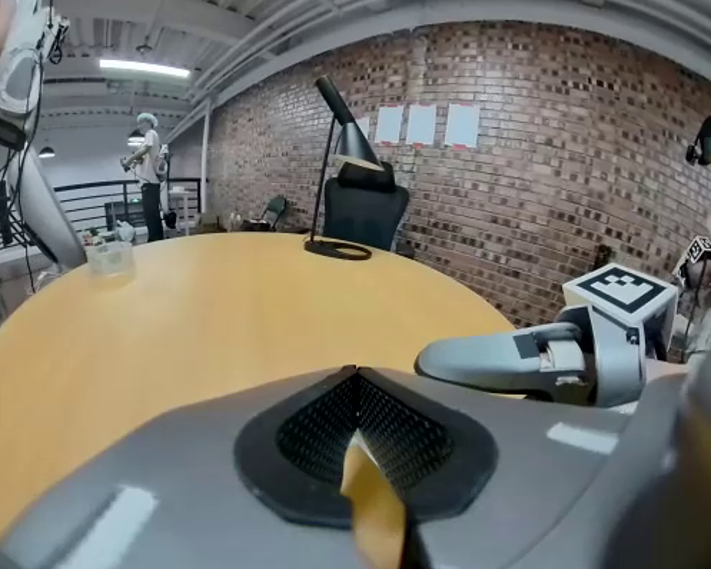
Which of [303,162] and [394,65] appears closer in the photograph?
[394,65]

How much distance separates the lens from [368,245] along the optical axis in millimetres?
1296

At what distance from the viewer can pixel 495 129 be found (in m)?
1.030

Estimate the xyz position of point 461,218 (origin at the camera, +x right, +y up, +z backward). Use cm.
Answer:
(72.1, 44.4, -133.6)

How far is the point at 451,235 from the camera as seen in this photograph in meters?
1.410

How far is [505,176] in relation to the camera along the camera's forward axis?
109.6 centimetres

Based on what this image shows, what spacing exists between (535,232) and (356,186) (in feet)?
3.806

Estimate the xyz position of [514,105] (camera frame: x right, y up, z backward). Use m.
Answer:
(1.011, 1.112, -0.907)

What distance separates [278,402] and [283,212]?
8.694 ft

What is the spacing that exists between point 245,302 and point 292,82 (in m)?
2.874

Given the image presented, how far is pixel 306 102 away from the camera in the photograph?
1.820 metres

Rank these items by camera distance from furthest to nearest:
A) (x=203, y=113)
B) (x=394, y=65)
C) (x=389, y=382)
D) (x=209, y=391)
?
(x=203, y=113)
(x=394, y=65)
(x=209, y=391)
(x=389, y=382)

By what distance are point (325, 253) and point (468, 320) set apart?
1.386ft

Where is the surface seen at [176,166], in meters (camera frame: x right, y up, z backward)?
(-4.401, 2.795, -3.925)

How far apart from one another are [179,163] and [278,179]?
392.2 centimetres

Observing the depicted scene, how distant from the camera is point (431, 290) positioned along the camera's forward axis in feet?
1.637

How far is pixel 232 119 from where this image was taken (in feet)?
8.883

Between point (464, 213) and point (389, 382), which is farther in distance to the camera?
point (464, 213)

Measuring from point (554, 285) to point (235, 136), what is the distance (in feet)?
14.218

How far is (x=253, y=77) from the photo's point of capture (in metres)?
2.191

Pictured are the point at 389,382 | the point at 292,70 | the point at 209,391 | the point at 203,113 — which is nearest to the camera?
the point at 389,382

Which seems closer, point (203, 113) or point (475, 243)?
point (475, 243)

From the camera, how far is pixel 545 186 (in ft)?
3.197
